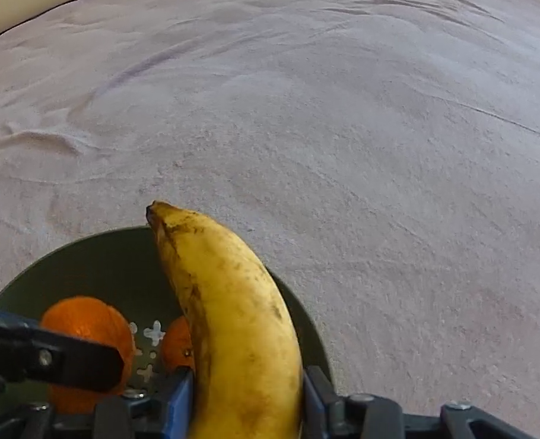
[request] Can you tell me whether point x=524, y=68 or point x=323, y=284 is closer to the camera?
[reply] point x=323, y=284
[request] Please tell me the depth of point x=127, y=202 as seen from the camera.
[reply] 38.2 cm
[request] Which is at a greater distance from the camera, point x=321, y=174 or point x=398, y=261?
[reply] point x=321, y=174
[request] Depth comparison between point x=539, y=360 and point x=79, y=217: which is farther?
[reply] point x=79, y=217
